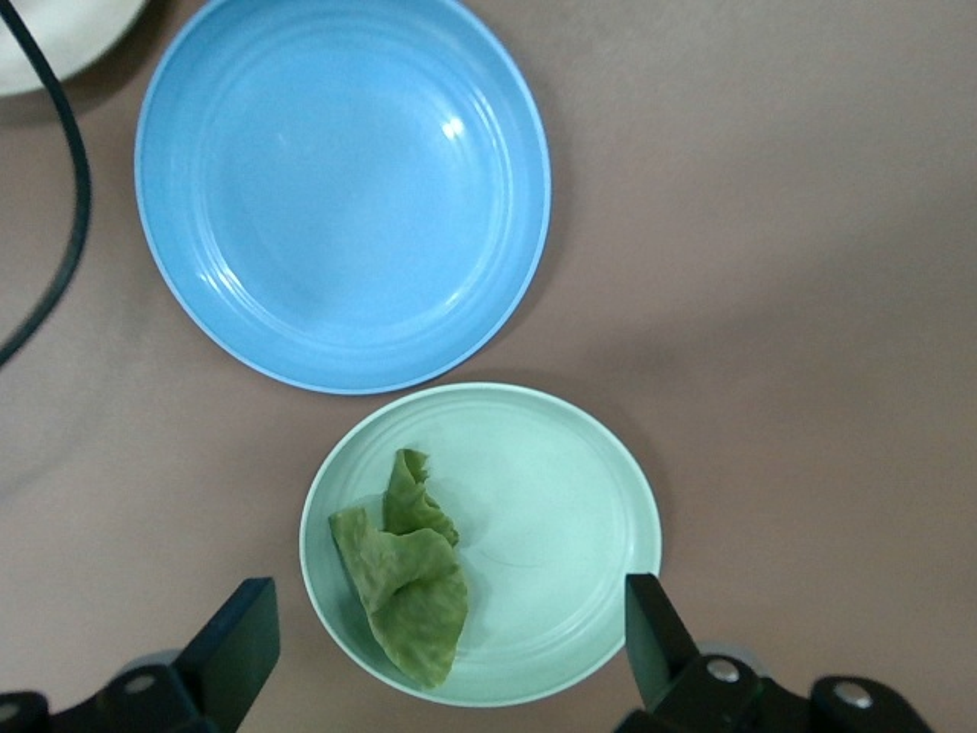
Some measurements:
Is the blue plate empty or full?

Empty

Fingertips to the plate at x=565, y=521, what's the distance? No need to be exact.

18 cm.

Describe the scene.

A larger blue plate and a smaller pale green plate sit on a brownish surface, with a leafy green piece resting on the green one. Part of a white round object and a dark cable show at the left. Two black gripper fingers reach in from the bottom.

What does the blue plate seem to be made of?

It seems to be made of smooth, shiny plastic.

